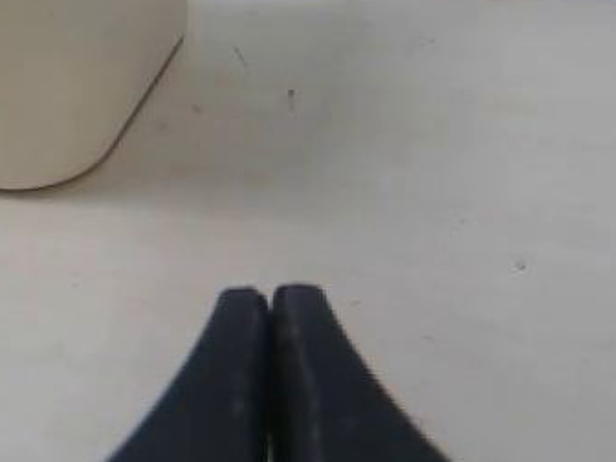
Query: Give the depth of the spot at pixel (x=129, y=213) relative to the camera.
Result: approximately 436 millimeters
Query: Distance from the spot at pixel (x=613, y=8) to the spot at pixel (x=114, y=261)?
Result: approximately 410 millimeters
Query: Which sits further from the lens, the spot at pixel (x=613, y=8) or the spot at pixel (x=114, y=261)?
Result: the spot at pixel (x=613, y=8)
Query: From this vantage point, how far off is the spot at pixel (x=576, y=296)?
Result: approximately 401 millimeters
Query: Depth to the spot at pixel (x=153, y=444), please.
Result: approximately 83 millimeters
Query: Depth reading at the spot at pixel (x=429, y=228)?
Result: approximately 434 millimeters
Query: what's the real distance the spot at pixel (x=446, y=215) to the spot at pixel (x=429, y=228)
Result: approximately 13 millimeters
